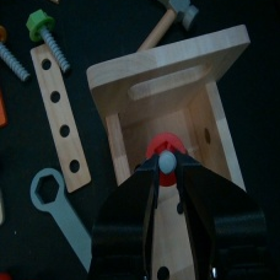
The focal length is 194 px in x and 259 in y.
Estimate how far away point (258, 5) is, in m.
0.31
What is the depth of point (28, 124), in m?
0.24
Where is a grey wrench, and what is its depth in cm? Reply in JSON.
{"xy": [55, 197], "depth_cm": 23.1}
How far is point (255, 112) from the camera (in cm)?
27.8
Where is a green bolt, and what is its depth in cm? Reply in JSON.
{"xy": [37, 30], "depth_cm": 24.2}
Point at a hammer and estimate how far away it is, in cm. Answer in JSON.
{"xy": [171, 0], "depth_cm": 25.9}
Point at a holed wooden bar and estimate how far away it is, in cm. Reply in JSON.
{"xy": [59, 106], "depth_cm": 24.4}
